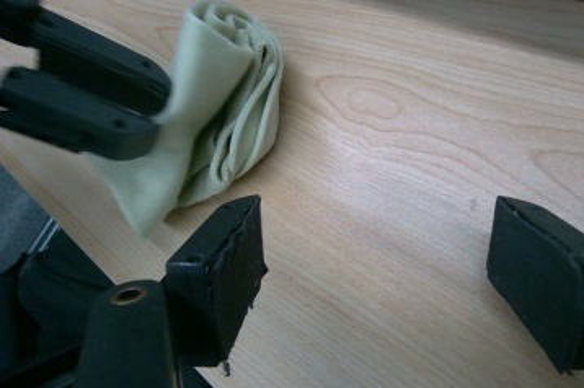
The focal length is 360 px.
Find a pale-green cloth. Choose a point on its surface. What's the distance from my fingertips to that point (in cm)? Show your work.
Where the fingertips would meet: at (373, 216), depth: about 11.2 cm
Pale-green cloth: at (217, 119), depth: about 15.7 cm
Forward = object depth - fingertip depth = 15.7 - 11.2 = 4.5 cm
Right of the fingertips: about -6.5 cm
Down from the fingertips: about -4.0 cm
Total distance = sqrt(forward^2 + right^2 + down^2) = sqrt(4.5^2 + (-6.5)^2 + (-4.0)^2) = 8.9 cm
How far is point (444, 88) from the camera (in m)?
0.142
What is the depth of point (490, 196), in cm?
12.4
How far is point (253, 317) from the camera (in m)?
0.140
